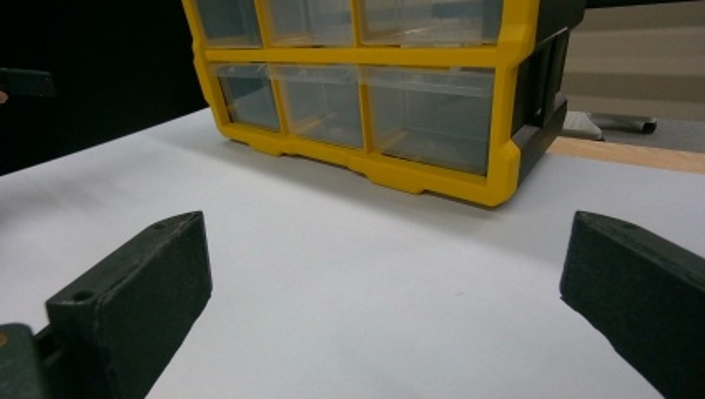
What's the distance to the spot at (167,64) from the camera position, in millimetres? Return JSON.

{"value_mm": 1300}

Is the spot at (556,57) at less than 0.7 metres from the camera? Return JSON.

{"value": true}

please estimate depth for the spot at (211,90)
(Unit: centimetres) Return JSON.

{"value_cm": 46.6}

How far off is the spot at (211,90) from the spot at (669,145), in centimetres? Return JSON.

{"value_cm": 178.3}

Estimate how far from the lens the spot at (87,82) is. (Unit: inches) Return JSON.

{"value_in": 44.1}

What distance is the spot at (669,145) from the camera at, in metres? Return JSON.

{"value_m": 1.464}

